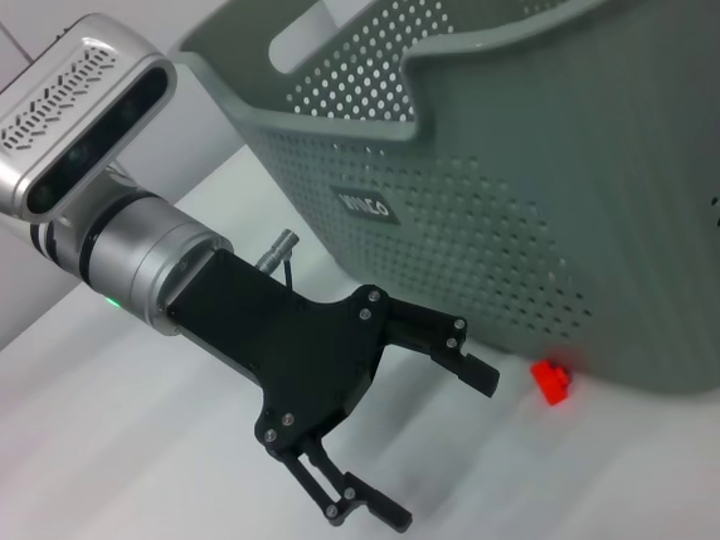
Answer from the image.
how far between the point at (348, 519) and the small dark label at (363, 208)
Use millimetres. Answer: 162 mm
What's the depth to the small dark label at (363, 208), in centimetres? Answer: 40.8 cm
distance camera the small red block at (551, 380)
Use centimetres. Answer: 37.1 cm
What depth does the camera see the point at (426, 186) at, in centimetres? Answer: 33.4 cm
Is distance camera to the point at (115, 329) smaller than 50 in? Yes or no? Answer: yes
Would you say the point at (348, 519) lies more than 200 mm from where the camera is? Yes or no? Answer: yes
